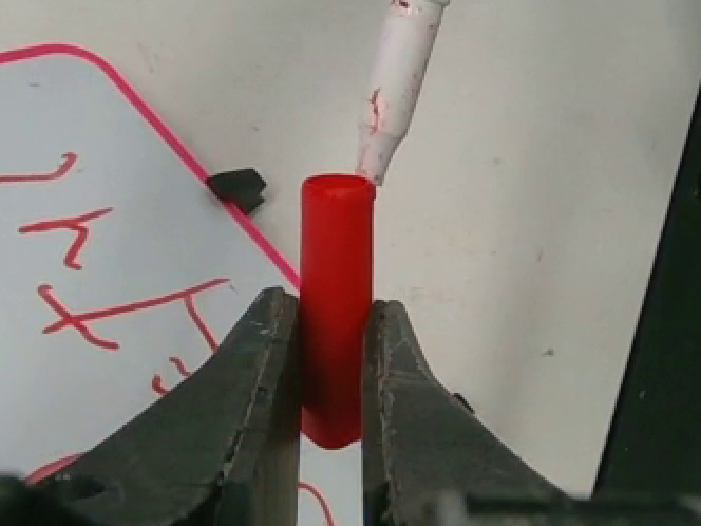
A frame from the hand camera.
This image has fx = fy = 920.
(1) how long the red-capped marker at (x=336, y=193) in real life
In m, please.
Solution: 0.040 meters
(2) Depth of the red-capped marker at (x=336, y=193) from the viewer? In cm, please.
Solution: 12.8 centimeters
